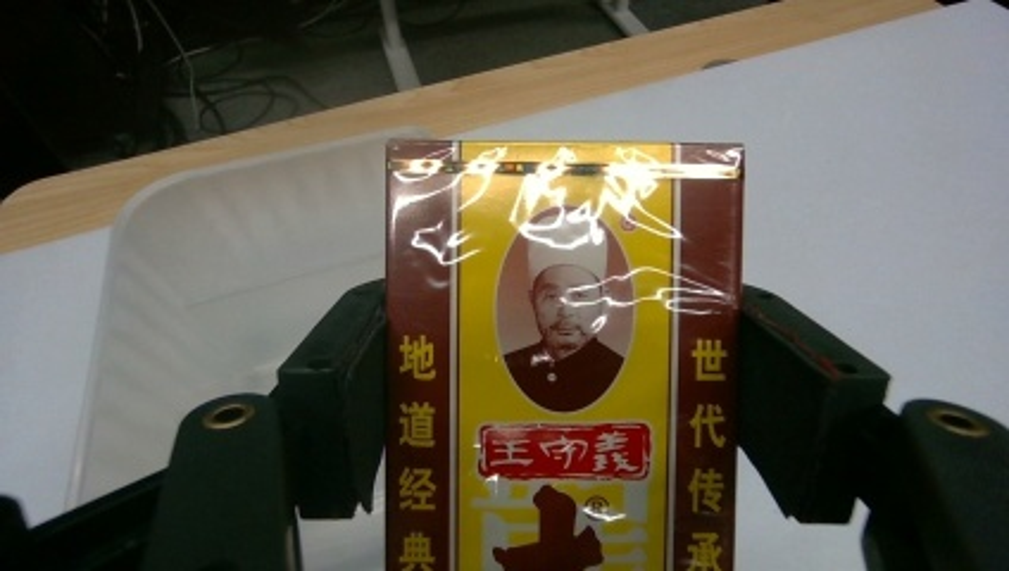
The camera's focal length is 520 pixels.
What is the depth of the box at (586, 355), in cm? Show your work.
Real size ~ 5.1 cm
Opposite edges: (391, 355), (734, 355)
Apparent size = 734 - 391 = 343 px
Depth = focal length * real size / apparent size = 520 * 5.1 / 343 = 7.7 cm
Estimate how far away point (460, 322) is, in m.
0.08
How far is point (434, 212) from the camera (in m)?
0.08
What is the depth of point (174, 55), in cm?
150.9
